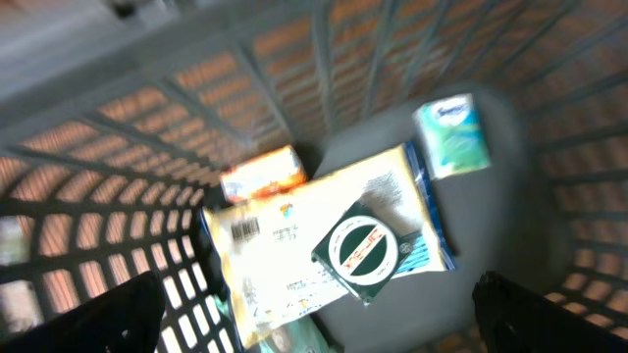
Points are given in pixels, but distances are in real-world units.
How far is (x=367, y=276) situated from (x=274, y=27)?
211mm

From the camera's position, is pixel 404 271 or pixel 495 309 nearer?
pixel 495 309

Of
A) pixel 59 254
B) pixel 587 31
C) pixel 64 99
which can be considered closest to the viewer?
pixel 64 99

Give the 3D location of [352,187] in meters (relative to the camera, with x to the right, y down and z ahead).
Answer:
(0.034, 0.010, 0.299)

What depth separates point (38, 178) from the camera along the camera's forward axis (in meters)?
0.156

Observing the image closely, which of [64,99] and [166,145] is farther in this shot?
[166,145]

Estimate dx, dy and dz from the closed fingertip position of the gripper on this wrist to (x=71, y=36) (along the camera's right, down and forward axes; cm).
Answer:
(-7.4, -7.7, 0.1)

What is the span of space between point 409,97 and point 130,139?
238 mm

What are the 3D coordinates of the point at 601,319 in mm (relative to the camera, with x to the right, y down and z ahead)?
(230, 114, 255)

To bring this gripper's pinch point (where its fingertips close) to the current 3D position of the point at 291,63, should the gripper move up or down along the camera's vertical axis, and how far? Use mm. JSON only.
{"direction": "up", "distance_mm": 90}

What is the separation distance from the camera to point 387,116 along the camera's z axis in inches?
12.73

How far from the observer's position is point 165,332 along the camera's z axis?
244 mm

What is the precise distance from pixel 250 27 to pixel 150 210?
0.640ft

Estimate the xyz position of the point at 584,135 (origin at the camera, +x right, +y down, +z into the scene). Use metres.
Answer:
(0.220, -0.034, 0.259)

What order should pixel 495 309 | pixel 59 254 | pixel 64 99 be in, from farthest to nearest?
pixel 59 254
pixel 64 99
pixel 495 309

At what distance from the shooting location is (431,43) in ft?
0.665

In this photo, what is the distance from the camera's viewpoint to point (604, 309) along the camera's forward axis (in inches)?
10.19

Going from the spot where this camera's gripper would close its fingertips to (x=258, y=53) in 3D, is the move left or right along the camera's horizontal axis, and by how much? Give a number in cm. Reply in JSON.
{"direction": "left", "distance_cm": 2.4}

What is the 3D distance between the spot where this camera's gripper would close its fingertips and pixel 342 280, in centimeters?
18.5

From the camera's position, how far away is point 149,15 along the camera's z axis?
99mm

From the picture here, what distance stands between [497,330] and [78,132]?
173 millimetres

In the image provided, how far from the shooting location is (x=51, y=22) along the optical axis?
0.305ft

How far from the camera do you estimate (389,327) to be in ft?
1.051

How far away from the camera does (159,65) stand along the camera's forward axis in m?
0.120

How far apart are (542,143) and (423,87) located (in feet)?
0.430

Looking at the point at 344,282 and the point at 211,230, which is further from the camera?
the point at 211,230

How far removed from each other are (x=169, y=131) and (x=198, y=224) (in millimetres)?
176
